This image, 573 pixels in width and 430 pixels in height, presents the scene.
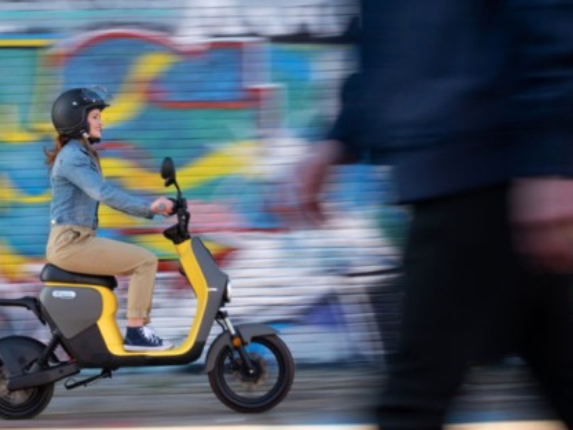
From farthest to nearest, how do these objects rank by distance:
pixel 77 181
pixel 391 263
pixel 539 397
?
pixel 391 263 → pixel 77 181 → pixel 539 397

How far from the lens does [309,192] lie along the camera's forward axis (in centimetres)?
278

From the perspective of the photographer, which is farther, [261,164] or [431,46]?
[261,164]

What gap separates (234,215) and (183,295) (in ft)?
2.21

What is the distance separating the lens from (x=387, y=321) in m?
2.97

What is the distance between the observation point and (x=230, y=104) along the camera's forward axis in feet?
29.5

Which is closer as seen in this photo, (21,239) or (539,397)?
(539,397)

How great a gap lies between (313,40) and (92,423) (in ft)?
11.4

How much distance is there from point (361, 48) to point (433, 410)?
748 millimetres

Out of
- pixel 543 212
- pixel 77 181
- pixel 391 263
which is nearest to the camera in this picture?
pixel 543 212

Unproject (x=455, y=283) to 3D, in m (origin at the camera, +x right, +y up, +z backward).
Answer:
(0.32, -0.13, -2.42)

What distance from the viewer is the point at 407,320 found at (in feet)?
8.07

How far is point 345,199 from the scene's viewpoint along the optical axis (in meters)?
9.11

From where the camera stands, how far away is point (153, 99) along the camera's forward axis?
896cm

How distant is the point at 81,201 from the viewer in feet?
23.0

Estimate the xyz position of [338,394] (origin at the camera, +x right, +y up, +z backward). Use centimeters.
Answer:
(32, -111, -792)

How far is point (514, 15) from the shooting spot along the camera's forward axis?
7.63 ft

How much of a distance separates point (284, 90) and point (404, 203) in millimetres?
6599

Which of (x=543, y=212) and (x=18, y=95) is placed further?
(x=18, y=95)

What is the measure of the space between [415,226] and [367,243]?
21.8 ft

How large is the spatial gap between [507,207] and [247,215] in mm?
6659

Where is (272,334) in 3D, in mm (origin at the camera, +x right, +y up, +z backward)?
(-80, -652, -6974)

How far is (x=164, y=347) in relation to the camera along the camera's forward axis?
7043 mm
